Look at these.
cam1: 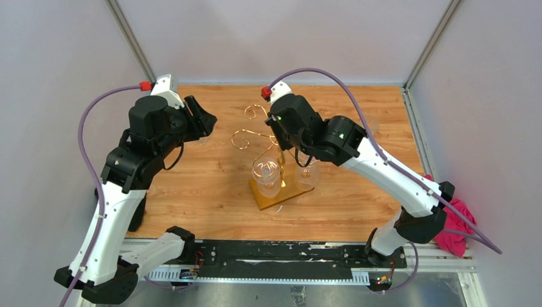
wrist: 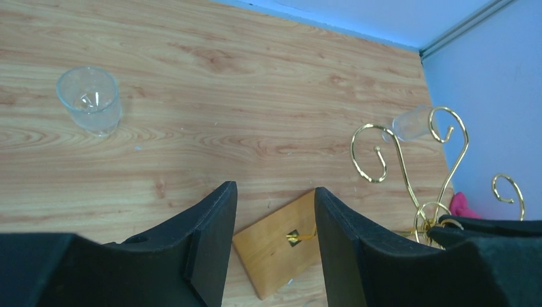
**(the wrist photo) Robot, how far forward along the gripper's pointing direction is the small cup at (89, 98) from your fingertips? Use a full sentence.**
The approach-axis offset between the TCP and the small cup at (89, 98) is 233 mm.

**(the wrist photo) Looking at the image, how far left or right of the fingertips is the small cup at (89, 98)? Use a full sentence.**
The left-right offset of the small cup at (89, 98) with respect to the end effector is 275 mm to the left.

